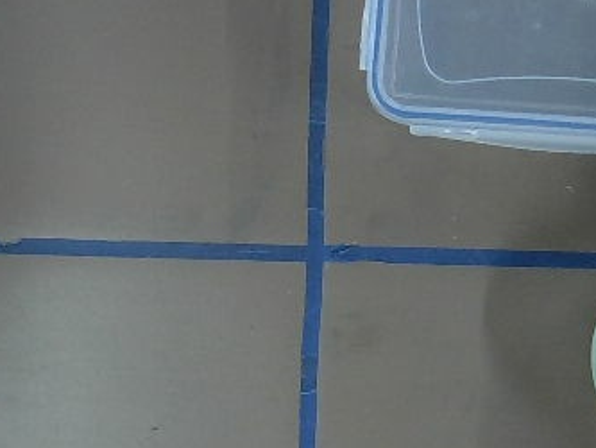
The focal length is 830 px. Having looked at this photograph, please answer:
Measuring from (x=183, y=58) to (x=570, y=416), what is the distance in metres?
0.314

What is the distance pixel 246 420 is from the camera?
0.498 m

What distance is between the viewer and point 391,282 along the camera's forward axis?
497 millimetres

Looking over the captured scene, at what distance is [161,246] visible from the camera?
1.614 ft

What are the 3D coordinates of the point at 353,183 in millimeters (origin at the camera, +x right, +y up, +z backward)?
(33, 23, -494)

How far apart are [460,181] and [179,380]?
20.5 cm

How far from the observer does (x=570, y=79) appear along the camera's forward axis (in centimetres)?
42.3

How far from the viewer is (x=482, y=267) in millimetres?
499

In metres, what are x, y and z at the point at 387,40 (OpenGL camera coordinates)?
(0.043, 0.088, -0.411)

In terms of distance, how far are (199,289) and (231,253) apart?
2.9cm

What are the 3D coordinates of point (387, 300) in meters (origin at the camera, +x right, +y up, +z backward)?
(0.053, -0.046, -0.498)

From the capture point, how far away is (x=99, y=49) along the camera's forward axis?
19.13 inches

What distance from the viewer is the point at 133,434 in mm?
496

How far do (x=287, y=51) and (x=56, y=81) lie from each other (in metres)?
0.135

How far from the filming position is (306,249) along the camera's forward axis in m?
0.495

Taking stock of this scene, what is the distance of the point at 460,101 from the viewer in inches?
16.43

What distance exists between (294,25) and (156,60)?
0.082 m

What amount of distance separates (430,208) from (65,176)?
0.216m
